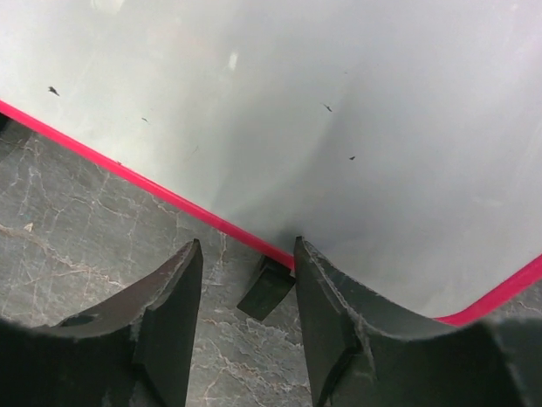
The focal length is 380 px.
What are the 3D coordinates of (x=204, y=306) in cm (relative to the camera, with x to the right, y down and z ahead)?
(-3.2, 4.9, 17.9)

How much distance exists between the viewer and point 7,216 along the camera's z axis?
0.181 m

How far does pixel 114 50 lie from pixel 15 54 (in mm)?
49

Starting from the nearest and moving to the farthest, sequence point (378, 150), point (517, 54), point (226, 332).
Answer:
point (517, 54) → point (378, 150) → point (226, 332)

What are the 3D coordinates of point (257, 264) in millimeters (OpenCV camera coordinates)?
(-6, 29, 180)

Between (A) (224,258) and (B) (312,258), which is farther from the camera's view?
(A) (224,258)

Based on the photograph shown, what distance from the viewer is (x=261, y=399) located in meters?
0.175

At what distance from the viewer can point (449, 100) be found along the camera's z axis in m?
0.105

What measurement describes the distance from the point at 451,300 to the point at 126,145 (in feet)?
0.441

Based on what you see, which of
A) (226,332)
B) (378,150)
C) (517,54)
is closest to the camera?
(517,54)

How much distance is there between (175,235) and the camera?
0.181m

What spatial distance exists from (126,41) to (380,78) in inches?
3.37

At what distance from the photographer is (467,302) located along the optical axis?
13.4 centimetres

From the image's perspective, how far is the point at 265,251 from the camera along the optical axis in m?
0.152

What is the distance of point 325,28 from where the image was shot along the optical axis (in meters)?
0.106

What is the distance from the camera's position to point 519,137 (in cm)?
10.4

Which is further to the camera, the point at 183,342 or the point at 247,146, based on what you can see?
the point at 247,146

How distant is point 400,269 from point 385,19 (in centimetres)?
8.2

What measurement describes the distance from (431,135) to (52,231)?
0.566 ft

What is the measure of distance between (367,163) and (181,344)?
77 millimetres

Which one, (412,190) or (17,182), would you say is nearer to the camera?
(412,190)

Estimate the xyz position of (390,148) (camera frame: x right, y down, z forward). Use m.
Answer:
(0.036, -0.017, 0.117)

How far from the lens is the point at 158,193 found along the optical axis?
6.04 inches
